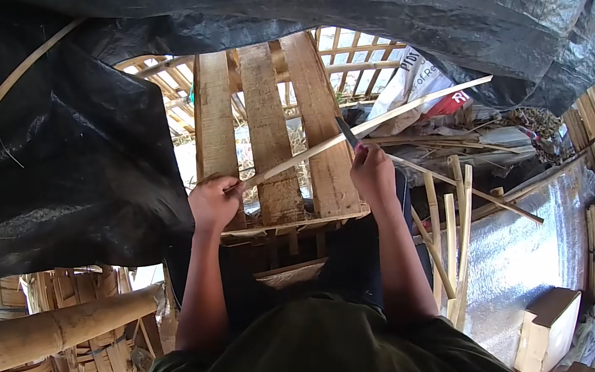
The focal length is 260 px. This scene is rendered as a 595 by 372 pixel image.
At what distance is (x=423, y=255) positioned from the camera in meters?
0.647

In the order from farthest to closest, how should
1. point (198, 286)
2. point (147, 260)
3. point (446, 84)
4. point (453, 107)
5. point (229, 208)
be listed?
point (453, 107) > point (446, 84) > point (147, 260) > point (229, 208) > point (198, 286)

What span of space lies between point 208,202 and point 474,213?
0.750 m

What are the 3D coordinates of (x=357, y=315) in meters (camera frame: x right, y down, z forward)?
(0.098, 0.193, 0.351)

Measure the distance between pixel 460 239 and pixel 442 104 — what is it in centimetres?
55.0

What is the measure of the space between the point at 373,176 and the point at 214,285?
32.6cm

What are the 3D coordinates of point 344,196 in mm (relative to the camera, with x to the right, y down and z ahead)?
(95, 20, 520)

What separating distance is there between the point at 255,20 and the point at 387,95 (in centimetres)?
69.3

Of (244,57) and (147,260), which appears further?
(147,260)

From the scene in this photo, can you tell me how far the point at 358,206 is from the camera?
520mm

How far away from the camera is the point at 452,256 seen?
2.042ft

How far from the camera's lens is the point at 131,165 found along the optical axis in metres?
0.786

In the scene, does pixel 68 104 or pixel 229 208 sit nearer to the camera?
pixel 229 208

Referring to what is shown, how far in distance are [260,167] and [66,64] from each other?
2.300 feet

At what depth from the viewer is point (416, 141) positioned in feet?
4.010

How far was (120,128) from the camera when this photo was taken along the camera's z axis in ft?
2.448

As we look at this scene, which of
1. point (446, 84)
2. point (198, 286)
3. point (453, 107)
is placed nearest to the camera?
point (198, 286)

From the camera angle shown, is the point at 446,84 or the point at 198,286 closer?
the point at 198,286

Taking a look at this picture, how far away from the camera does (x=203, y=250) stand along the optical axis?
421 mm

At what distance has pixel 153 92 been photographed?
2.372 feet

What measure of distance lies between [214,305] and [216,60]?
596mm

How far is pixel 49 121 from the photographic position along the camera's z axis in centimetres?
52.1

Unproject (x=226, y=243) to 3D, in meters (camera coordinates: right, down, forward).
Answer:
(-0.215, 0.176, 0.762)
